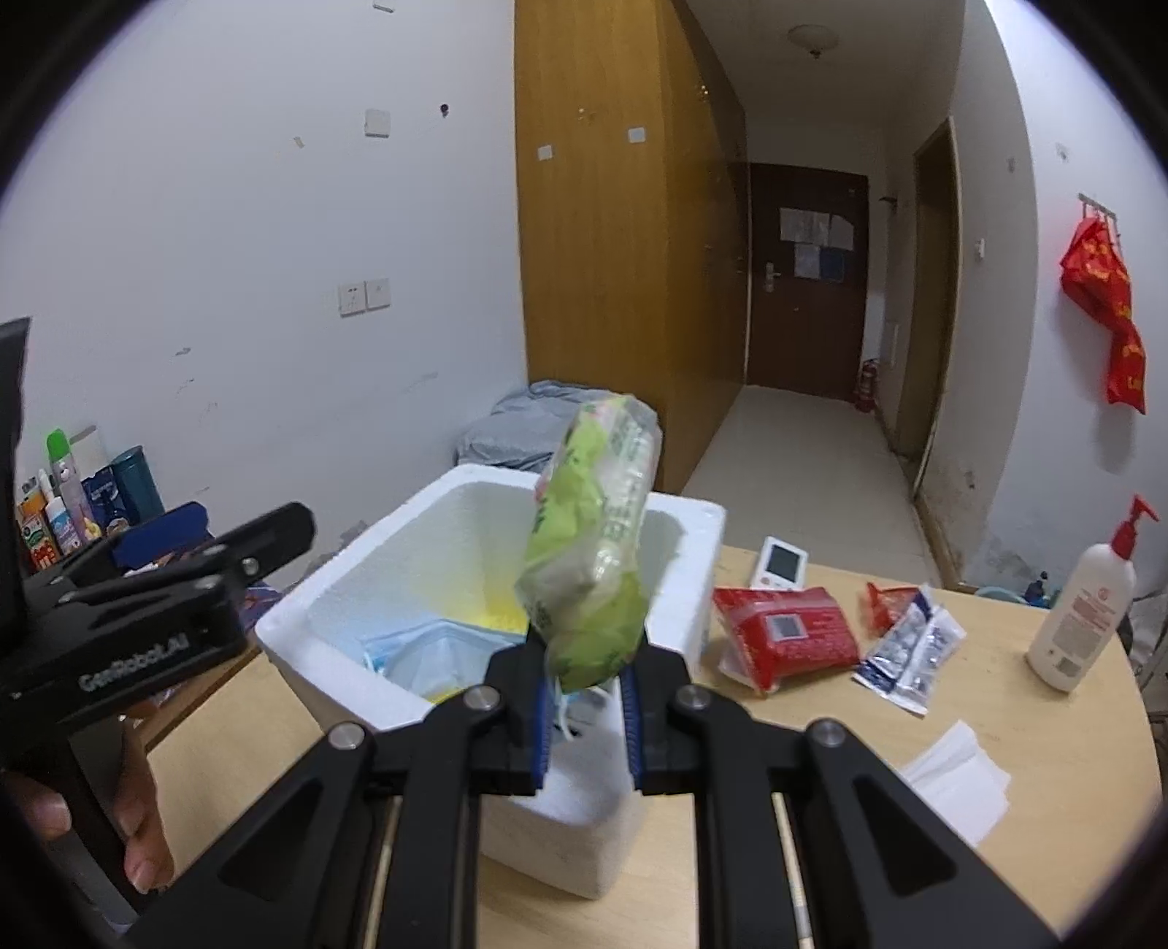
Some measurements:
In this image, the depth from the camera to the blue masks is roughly 225 mm.
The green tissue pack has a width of 26 mm.
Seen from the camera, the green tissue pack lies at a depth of 91 mm.
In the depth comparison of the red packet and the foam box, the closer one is the foam box.
